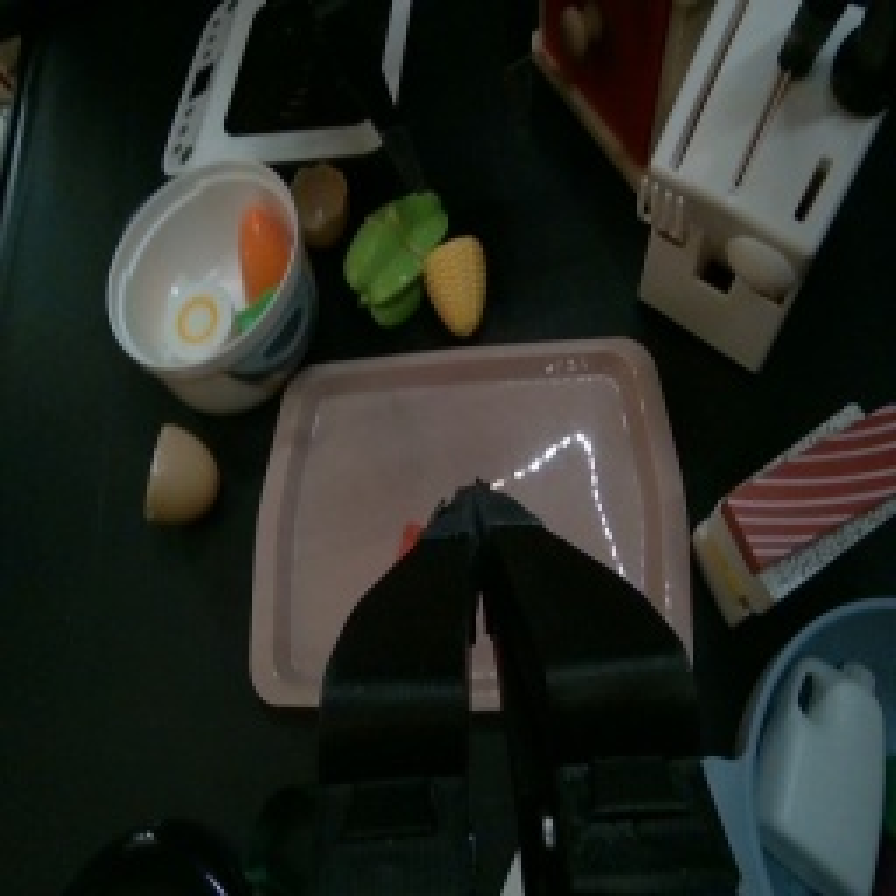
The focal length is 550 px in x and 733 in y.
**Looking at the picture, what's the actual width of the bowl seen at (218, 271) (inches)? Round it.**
4

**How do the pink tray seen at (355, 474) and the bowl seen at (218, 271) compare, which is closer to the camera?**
pink tray

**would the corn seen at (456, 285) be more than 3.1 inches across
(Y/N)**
N.

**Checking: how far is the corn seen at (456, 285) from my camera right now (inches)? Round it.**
12

